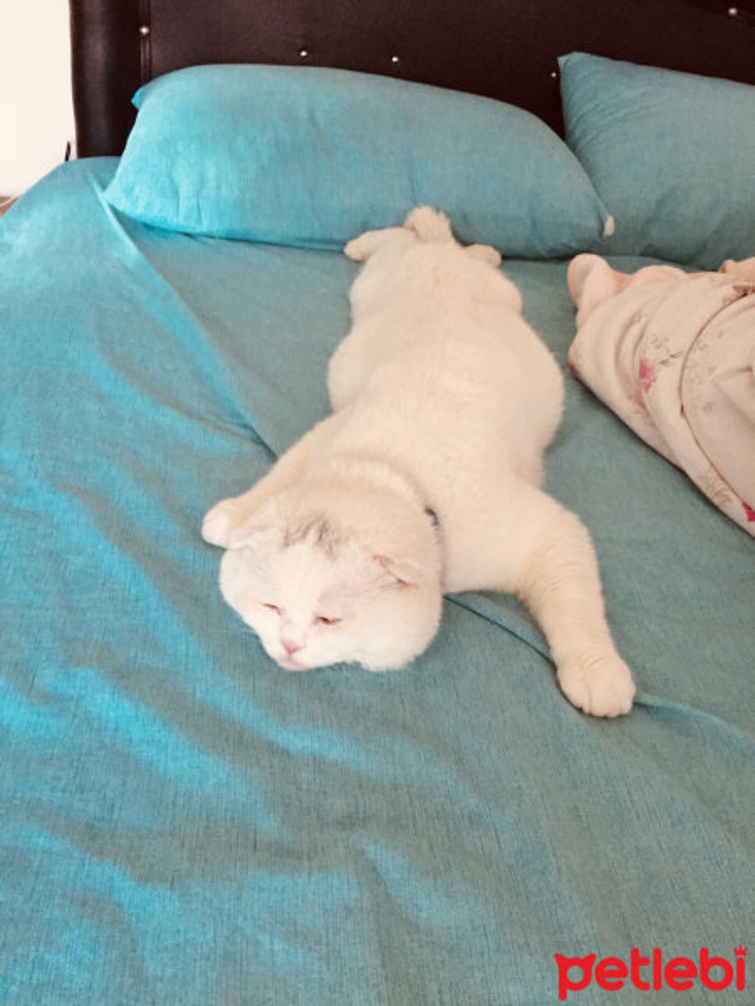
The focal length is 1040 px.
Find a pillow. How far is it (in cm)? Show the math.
Location: (348, 160)
Opposite edges: (130, 140), (589, 183)
Size in pixels = √((589 − 130)² + (183 − 140)²) = 461 px
True size ≈ 58.1 cm
Depth = focal length × true size ÷ size in pixels = 1040 × 58.1 ÷ 461 = 131.1 cm
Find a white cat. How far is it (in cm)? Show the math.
Location: (423, 478)
Opposite edges: (403, 664), (433, 212)
Size in pixels = √((433 − 403)² + (664 − 212)²) = 453 px
True size ≈ 37.4 cm
Depth = focal length × true size ÷ size in pixels = 1040 × 37.4 ÷ 453 = 85.9 cm
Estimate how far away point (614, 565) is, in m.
0.893
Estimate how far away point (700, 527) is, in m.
0.940
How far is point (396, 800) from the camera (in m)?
0.675
